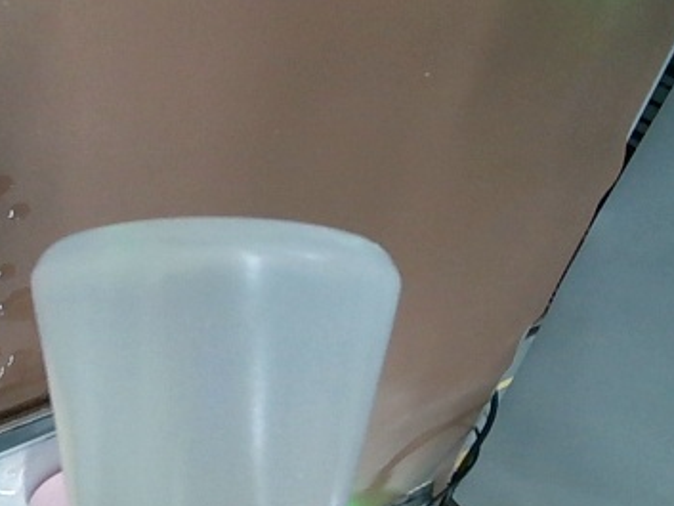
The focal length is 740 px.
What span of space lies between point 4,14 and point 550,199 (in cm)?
63.8

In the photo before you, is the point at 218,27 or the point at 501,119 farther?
the point at 501,119

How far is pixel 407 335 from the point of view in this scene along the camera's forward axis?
817 mm

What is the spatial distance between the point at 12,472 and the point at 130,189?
0.683 ft

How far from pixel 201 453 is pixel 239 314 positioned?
0.023 meters

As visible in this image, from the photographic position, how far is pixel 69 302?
120 millimetres

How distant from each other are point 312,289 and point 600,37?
0.667m

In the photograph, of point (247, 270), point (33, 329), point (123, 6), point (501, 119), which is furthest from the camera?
point (501, 119)

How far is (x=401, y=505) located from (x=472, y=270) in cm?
49.1

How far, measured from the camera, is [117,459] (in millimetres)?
116

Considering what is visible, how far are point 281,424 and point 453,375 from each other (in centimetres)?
87.7

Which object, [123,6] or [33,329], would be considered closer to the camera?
[123,6]

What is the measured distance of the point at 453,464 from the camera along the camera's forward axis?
1.212m

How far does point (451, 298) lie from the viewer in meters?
0.834

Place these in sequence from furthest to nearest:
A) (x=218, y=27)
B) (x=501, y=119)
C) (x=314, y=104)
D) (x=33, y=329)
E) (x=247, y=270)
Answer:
(x=501, y=119) > (x=314, y=104) > (x=33, y=329) > (x=218, y=27) > (x=247, y=270)

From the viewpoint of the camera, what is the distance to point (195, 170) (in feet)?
1.569

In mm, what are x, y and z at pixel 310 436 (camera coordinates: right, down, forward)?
(-4, 30, 118)

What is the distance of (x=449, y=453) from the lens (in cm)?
116.2

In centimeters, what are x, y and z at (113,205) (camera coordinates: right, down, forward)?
(-13.9, -3.0, 45.1)

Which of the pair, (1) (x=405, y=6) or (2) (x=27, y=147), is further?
(1) (x=405, y=6)

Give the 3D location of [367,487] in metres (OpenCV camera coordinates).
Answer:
(0.041, 0.327, 1.025)

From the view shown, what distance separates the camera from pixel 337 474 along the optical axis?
12.3cm

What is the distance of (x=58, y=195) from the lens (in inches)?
16.54
